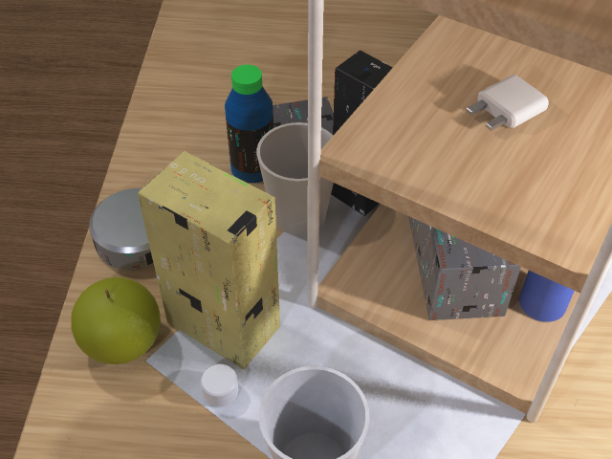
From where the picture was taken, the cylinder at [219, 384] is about 27 inches away.
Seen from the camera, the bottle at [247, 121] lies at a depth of 32 inches.
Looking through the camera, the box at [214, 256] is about 24 inches away.
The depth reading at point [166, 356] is 29 inches.
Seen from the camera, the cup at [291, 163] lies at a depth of 33 inches.
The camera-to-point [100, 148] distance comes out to 71 inches.
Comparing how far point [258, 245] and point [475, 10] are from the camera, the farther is point [258, 245].
